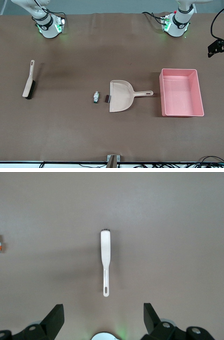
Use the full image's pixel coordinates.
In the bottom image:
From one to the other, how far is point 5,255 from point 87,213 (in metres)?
0.433

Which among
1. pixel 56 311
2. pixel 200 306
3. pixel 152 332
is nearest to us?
pixel 152 332

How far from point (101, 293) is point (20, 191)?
0.568 metres

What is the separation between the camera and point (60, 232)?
59.6cm

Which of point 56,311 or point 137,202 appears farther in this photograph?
point 137,202

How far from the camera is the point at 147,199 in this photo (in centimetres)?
55.8

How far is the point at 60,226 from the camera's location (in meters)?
0.590

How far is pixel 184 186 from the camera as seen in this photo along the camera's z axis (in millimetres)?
543

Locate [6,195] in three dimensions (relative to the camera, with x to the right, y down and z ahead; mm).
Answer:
(-445, -255, 562)

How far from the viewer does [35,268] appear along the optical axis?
25.06 inches

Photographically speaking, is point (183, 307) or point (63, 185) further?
point (183, 307)

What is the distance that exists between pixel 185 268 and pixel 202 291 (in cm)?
15.0

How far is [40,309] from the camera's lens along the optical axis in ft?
2.261

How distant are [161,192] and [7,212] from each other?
657 millimetres

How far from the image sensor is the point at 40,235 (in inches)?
23.62

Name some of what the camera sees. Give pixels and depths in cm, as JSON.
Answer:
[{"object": "brush", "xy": [106, 252], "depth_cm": 57.2}]

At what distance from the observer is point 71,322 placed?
70.5 centimetres

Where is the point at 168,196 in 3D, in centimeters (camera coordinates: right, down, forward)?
(22.9, -24.7, 55.3)
